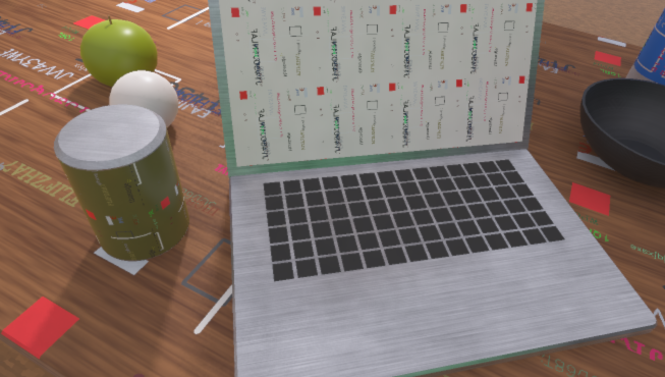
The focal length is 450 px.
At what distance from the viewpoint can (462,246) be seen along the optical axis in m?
0.391

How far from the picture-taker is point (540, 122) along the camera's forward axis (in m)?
0.551

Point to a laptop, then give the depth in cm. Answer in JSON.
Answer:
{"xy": [393, 173], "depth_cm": 45.4}

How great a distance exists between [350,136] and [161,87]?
201 millimetres

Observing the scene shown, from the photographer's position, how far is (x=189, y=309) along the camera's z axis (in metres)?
0.354

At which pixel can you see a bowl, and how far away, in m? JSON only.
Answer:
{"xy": [663, 135], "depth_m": 0.524}

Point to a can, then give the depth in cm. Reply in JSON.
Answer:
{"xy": [125, 179], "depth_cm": 31.8}

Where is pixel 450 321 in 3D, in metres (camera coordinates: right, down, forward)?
(0.090, 0.101, 0.341)

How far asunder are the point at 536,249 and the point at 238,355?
264 millimetres

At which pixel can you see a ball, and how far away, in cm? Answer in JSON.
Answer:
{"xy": [147, 94], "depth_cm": 45.3}

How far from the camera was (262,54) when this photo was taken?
406mm

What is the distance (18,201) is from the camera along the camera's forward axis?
1.389ft

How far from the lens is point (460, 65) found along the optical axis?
44.4cm

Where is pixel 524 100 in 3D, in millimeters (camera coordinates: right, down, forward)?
(208, -95, 471)

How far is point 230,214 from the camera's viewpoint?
40.9 centimetres

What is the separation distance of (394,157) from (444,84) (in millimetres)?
90

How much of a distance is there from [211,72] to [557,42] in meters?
0.554

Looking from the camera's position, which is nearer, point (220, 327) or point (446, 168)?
point (220, 327)

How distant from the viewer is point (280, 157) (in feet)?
1.455
